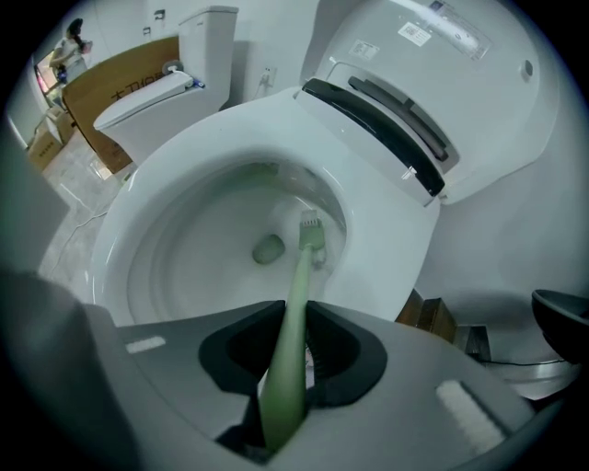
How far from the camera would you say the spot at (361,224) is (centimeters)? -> 17 centimeters
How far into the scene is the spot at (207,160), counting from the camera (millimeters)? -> 143 millimeters
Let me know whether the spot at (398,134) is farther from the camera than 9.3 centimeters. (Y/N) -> Y
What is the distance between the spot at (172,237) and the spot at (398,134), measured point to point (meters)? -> 0.40 meters
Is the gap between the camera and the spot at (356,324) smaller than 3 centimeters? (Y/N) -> N
